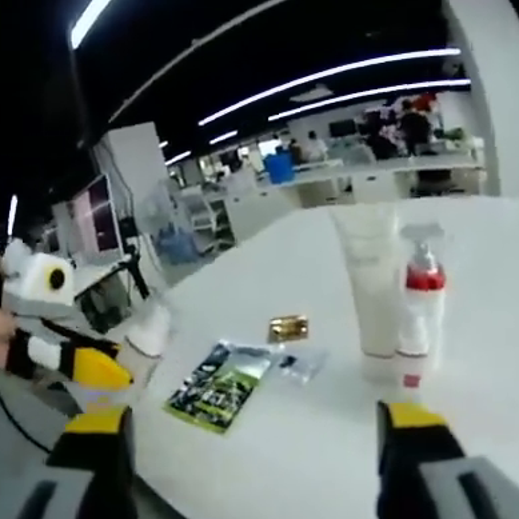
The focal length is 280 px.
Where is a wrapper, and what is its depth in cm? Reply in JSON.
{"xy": [288, 326], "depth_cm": 44.5}
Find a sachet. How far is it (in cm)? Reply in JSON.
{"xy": [222, 386], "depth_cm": 35.4}
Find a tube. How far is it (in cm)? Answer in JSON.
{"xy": [372, 286], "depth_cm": 24.7}
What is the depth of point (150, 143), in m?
4.401
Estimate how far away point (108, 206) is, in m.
0.674
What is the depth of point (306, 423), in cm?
26.5
